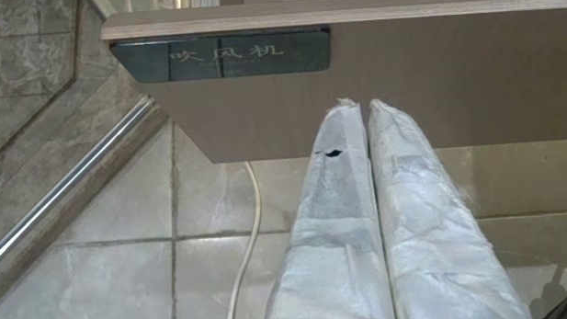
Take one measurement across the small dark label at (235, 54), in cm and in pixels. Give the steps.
Actual size ≈ 9.4 cm
Edge pixels: (123, 62), (329, 48)
Apparent size = √((329 - 123)² + (62 - 48)²) = 206 px
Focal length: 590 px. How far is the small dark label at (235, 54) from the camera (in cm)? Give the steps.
Depth = focal length × actual size / apparent size = 590 × 9.4 / 206 = 26.9 cm
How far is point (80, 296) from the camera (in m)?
0.64
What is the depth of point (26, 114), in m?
0.68
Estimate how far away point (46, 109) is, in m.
0.68
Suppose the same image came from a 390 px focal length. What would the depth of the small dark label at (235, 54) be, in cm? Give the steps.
Depth = focal length × actual size / apparent size = 390 × 9.4 / 206 = 17.8 cm
